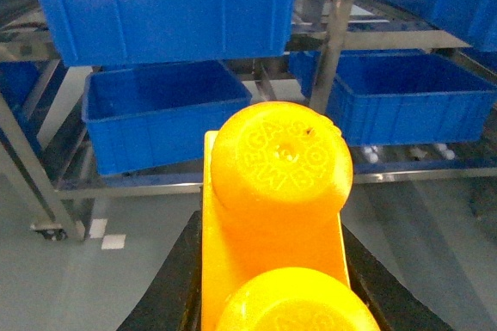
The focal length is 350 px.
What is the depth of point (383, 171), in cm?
95.4
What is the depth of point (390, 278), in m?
0.071
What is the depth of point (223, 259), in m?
0.071
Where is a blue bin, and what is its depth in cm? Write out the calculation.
Pixel: (157, 130)
Endpoints: (87, 126), (249, 102)
Size in pixels = sqrt((249 - 87)^2 + (126 - 102)^2) = 164 px
Actual size ≈ 41.5 cm
Distance from the camera = focal length * actual size / size in pixels = 350 * 41.5 / 164 = 88.6 cm
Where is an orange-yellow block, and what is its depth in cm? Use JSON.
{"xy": [278, 161], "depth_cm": 6.6}
